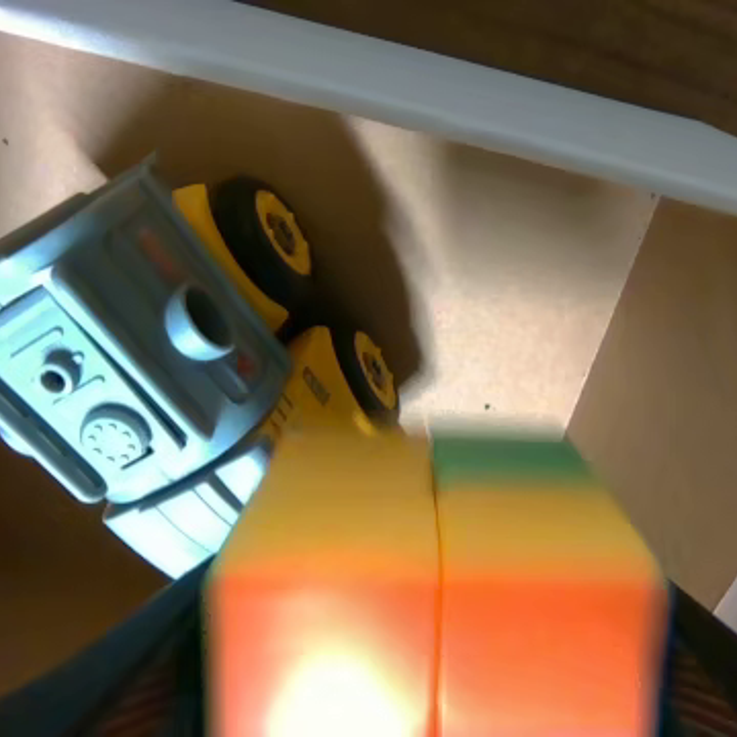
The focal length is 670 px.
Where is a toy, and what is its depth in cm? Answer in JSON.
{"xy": [144, 347], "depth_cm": 11.9}
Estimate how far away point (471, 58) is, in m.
0.157
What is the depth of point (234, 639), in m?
0.068
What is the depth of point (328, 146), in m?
0.166
